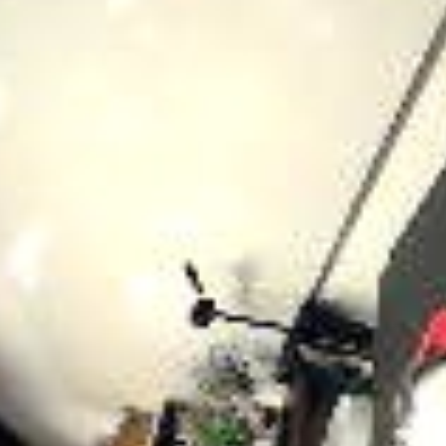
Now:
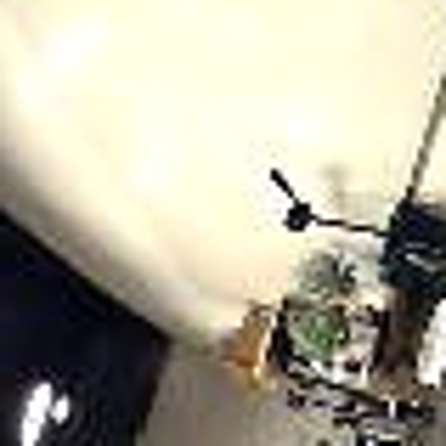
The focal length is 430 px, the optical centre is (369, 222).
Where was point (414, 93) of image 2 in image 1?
[335, 196]
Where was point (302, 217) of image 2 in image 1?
[206, 312]
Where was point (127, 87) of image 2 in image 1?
[40, 163]
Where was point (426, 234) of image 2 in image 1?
[332, 331]
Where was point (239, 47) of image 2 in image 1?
[173, 139]
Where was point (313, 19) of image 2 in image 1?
[252, 122]
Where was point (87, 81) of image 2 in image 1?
out of view
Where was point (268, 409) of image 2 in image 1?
out of view
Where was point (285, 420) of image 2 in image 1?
out of view
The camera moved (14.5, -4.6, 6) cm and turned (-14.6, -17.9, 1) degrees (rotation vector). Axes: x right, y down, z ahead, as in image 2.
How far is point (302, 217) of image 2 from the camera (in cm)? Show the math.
Match in image 1: (206, 312)
Lens distortion: too large to triangulate
Depth by eye ≈ 144.7 cm
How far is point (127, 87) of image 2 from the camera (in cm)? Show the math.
Match in image 1: (40, 163)
Lens distortion: too large to triangulate
Depth by eye ≈ 127.0 cm
